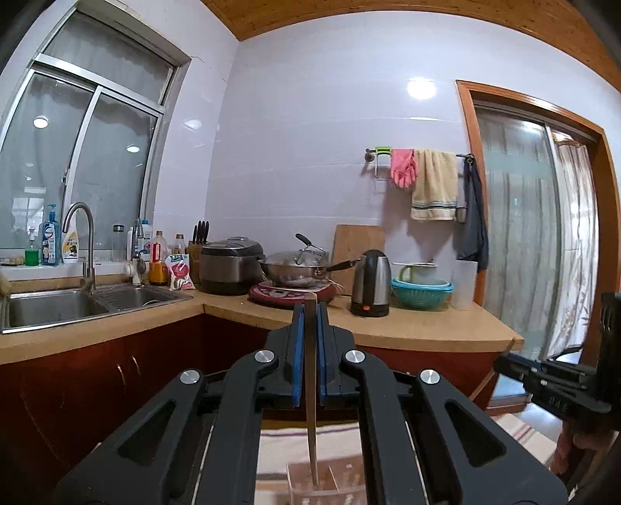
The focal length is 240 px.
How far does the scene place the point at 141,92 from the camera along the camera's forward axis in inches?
40.42

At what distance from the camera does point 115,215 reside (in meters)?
1.025

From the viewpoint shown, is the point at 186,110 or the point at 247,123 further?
the point at 247,123

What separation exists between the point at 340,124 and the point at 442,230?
0.817 metres

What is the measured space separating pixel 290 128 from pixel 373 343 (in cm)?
129.6

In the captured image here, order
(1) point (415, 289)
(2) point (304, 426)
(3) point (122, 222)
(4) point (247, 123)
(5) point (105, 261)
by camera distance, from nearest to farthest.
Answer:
(2) point (304, 426)
(1) point (415, 289)
(5) point (105, 261)
(3) point (122, 222)
(4) point (247, 123)

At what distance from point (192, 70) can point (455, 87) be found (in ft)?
5.796

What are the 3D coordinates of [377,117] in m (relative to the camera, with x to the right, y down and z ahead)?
(0.377, -0.763, 1.182)

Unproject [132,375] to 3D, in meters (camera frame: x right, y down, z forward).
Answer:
(-0.542, 0.376, 0.498)

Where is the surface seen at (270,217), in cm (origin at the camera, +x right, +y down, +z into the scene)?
(-24.0, -19.9, 139.5)

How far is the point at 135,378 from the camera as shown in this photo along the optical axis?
1.661ft

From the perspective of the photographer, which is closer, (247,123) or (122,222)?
(122,222)

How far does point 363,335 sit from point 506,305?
1211 millimetres

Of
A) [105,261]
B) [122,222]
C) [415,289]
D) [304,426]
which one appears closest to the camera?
[304,426]

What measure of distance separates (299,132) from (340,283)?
3.043 feet

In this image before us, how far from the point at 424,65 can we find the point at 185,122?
162.0 centimetres

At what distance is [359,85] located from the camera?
3.978 ft

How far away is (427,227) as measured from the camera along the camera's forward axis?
1.104 meters

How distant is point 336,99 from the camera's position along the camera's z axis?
49.53 inches

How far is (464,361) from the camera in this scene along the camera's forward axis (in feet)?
1.795

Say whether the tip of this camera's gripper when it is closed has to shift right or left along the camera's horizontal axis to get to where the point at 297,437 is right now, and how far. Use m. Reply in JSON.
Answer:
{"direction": "left", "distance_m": 0.031}

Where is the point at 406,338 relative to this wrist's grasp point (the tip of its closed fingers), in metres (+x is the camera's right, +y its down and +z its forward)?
(0.268, 0.209, 0.471)

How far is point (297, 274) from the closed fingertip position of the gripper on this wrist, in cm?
81.1

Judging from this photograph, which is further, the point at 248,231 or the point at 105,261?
the point at 248,231

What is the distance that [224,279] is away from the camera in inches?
38.32

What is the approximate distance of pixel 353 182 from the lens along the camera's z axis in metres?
1.232

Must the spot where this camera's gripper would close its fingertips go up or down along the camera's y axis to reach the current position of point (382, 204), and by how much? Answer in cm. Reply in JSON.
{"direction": "up", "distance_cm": 27.6}
